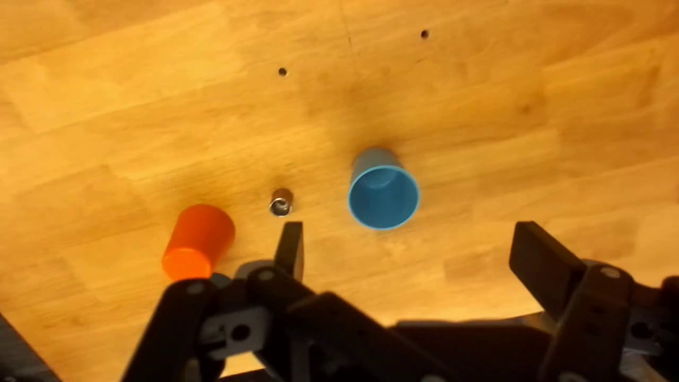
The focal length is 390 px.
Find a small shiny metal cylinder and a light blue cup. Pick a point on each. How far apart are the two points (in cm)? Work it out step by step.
Small shiny metal cylinder: pixel (281, 198), depth ≈ 47.9 cm
Light blue cup: pixel (383, 189), depth ≈ 48.6 cm
Offset in the image plane ≈ 12.6 cm
Depth offset = 48.6 − 47.9 = 0.7 cm
Distance = √(offset in the image plane² + depth offset²) = √(12.6² + 0.7²) = 12.6 cm
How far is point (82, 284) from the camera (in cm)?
56.3
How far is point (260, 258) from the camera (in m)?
0.546
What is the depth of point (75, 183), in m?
0.490
